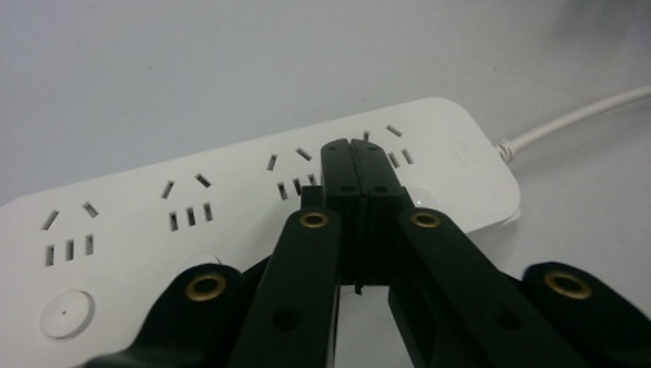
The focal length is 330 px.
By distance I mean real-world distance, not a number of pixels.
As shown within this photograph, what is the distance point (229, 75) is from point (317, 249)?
170 millimetres

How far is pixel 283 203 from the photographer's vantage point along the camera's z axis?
0.129 metres

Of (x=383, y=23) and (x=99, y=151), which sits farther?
(x=383, y=23)

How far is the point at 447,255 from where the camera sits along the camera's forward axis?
0.210 ft

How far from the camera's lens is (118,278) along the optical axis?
112mm

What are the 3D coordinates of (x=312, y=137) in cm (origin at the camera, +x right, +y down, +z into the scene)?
(-0.5, -2.0, 14.5)

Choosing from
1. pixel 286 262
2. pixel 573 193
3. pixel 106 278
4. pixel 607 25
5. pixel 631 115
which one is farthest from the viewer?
pixel 607 25

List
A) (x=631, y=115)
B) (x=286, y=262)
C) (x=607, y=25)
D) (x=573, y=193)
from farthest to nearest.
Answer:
(x=607, y=25), (x=631, y=115), (x=573, y=193), (x=286, y=262)

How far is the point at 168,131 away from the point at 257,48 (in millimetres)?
83

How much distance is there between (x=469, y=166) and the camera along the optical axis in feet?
0.460

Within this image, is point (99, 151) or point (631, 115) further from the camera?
point (631, 115)

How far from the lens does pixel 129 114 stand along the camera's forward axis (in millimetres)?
187

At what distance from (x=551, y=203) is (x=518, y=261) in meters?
0.041

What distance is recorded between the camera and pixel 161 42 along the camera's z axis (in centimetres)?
22.0

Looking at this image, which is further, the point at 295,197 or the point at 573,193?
the point at 573,193

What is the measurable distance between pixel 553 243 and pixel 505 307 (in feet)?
0.433

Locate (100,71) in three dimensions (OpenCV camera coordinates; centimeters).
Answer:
(-13.8, -7.0, 20.4)

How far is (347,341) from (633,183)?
0.173 meters

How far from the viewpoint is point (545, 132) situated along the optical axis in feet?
0.533

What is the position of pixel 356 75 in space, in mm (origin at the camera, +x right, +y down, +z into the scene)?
(21, -68, 210)

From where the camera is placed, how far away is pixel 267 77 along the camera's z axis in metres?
0.206

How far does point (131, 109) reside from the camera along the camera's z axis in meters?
0.189

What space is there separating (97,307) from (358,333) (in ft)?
0.308
